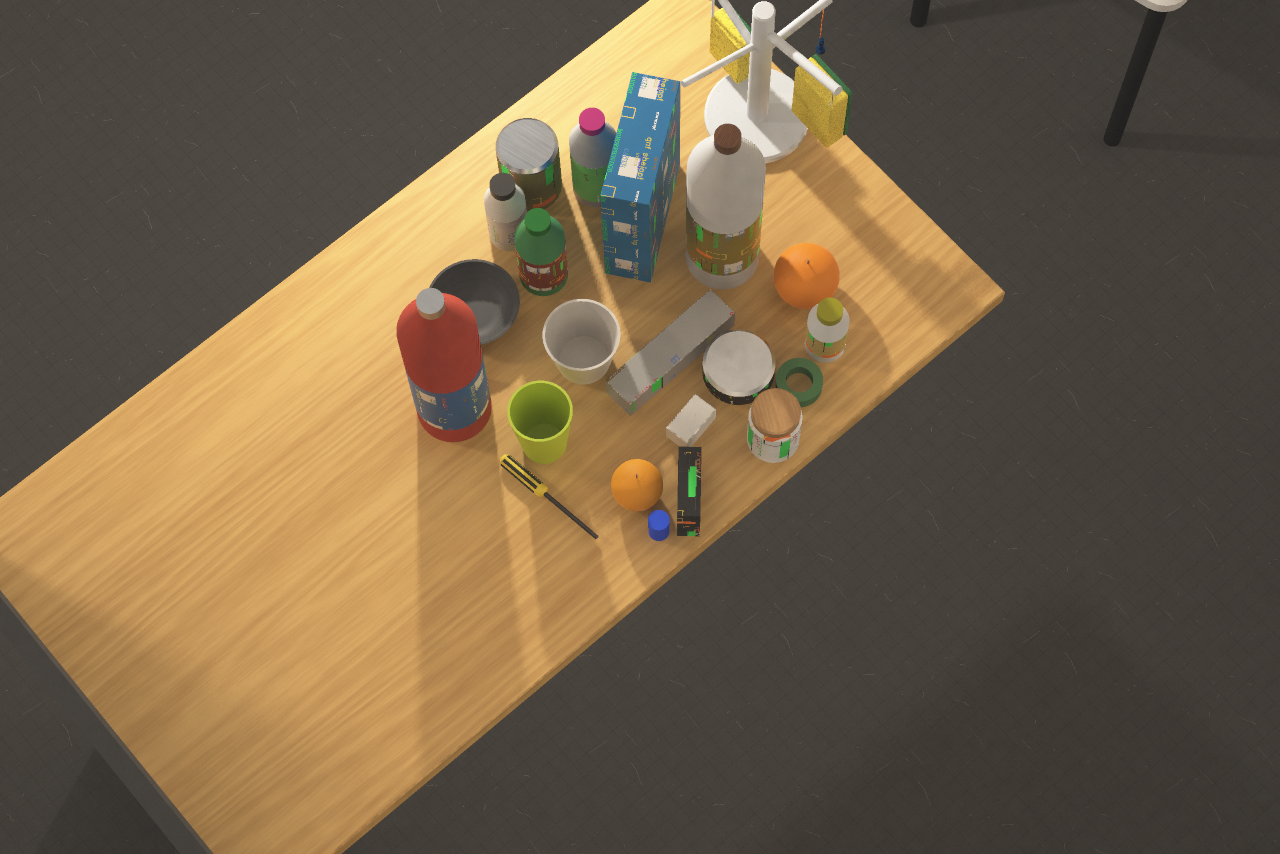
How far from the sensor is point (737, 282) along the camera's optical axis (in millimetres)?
2950

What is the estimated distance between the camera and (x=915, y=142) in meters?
4.06

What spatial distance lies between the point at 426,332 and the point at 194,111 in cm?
159.2

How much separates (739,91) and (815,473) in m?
0.96

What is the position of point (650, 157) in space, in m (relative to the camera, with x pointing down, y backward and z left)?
(-0.303, -2.787, -0.012)

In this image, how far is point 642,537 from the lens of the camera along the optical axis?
9.355 ft

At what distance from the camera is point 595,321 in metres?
2.90

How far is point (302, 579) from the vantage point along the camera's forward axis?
2839mm

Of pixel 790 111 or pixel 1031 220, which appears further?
pixel 1031 220

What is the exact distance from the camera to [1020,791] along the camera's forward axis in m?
3.68

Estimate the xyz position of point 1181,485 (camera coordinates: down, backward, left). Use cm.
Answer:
(9.1, -384.5, -83.9)

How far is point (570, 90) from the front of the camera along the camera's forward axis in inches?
120.37

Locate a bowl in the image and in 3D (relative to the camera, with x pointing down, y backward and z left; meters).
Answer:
[482,294], at (-0.158, -2.957, 0.188)

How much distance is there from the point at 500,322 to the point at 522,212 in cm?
13.4

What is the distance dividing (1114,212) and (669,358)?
4.484ft

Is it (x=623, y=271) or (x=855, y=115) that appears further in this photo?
(x=855, y=115)

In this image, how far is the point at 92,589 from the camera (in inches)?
111.71

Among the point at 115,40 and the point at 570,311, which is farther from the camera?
the point at 115,40

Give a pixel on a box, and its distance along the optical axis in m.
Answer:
[689,491], 2.795 m
